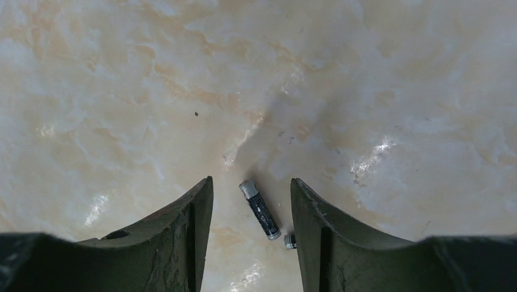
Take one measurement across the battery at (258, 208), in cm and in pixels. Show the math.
Actual span ≈ 4.3 cm
Opposite edges: (244, 181), (275, 239)
Apparent span = √((275 − 244)² + (239 − 181)²) = 66 px
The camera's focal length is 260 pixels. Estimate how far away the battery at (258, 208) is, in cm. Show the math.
Distance = focal length × actual span / apparent span = 260 × 4.3 / 66 = 16.9 cm
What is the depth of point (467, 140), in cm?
13.8
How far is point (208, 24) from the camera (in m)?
0.153
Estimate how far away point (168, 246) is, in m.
0.072
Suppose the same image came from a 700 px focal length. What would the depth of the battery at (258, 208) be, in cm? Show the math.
Distance = focal length × actual span / apparent span = 700 × 4.3 / 66 = 45.6 cm
